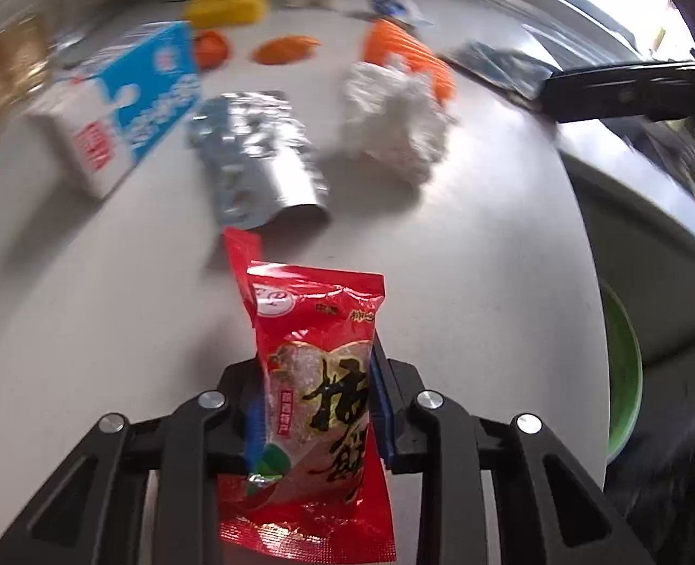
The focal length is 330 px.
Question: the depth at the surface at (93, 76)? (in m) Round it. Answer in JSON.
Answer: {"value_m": 0.10}

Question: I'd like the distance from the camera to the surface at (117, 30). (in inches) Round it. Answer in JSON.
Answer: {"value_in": 10}

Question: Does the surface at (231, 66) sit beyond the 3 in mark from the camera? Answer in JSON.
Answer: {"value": true}

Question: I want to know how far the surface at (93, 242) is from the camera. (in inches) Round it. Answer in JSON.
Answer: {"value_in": 5}

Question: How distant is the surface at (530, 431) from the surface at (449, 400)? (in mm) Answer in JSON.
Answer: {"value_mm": 24}

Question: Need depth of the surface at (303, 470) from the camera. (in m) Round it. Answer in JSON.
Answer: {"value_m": 0.09}

